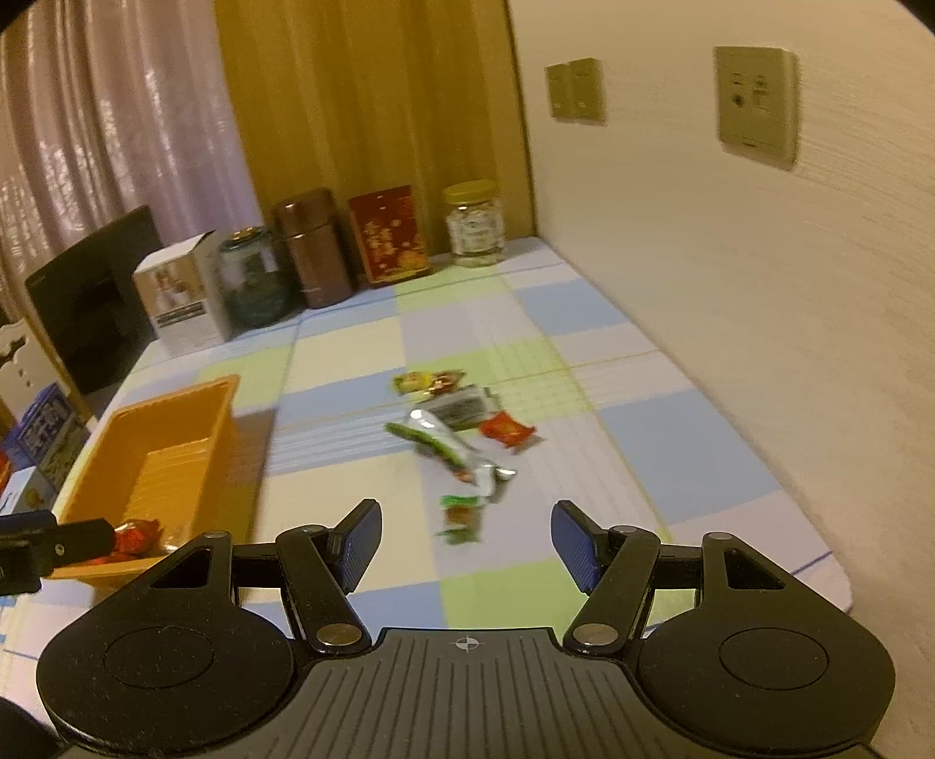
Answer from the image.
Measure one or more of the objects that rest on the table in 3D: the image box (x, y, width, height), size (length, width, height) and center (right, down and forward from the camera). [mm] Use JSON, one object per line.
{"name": "red candy", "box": [478, 411, 58, 37], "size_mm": [46, 29, 15], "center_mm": [36, 49, 401]}

